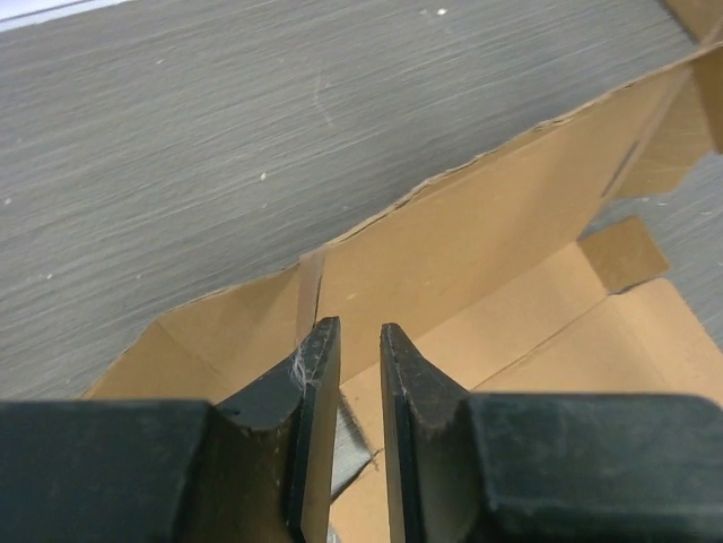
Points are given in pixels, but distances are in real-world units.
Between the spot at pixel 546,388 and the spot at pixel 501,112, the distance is twenty-six centimetres.
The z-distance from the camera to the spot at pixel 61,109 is thirty-seven centimetres.
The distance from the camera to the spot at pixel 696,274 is forty-two centimetres.
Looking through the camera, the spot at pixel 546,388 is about thirty-seven centimetres away.
